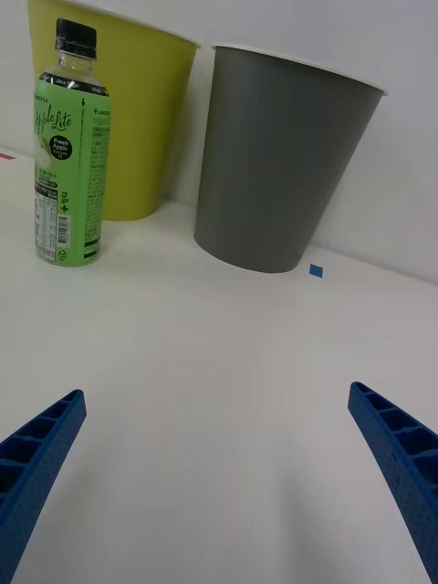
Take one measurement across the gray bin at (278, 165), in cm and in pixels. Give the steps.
Real size ≈ 22.5 cm
Opposite edges: (238, 266), (302, 63)
Size in the image = √((302 - 238)² + (266 - 63)²) = 213 px
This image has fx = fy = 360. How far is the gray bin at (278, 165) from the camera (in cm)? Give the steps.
Distance from the camera = focal length · real size / size in the image = 360 · 22.5 / 213 = 38.0 cm
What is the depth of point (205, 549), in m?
0.174
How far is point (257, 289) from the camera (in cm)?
41.7
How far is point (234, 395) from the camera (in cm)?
26.6
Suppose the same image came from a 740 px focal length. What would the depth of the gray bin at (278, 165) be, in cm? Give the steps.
Distance from the camera = focal length · real size / size in the image = 740 · 22.5 / 213 = 78.2 cm
